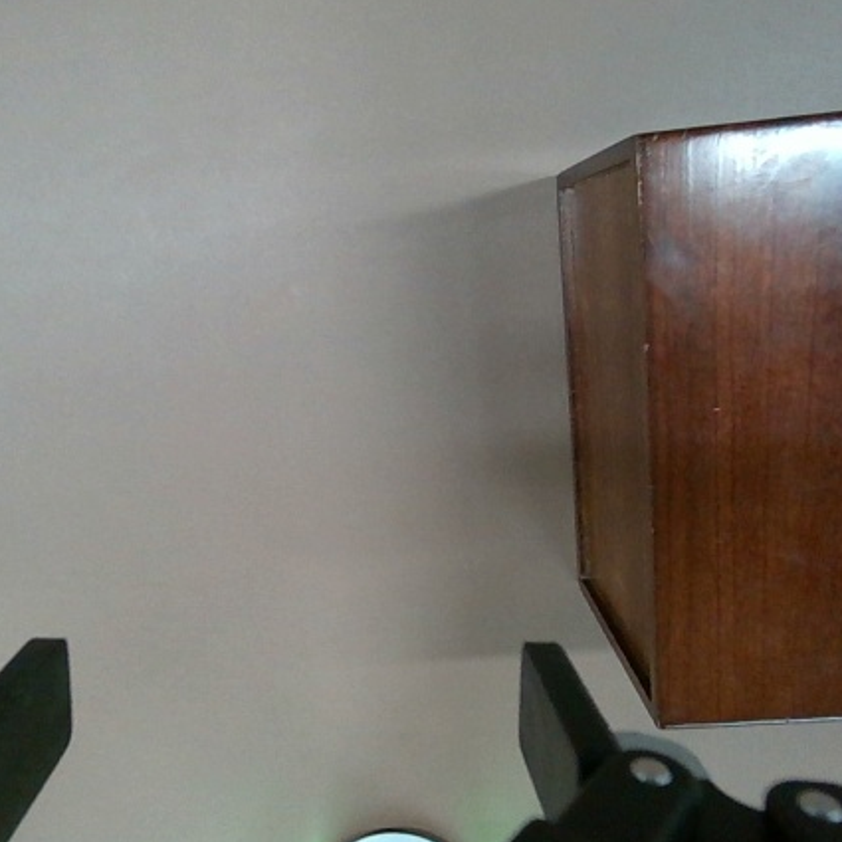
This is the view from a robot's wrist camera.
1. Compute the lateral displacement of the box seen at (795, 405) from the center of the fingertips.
About 25.7 cm right, I think.
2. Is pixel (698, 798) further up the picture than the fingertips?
No.
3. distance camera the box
Somewhere near 41.6 cm.
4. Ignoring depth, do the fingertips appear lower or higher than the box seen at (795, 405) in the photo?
In the photo, the fingertips appear lower than the box seen at (795, 405).
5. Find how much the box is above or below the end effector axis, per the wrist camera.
Around 3.3 cm up, I think.
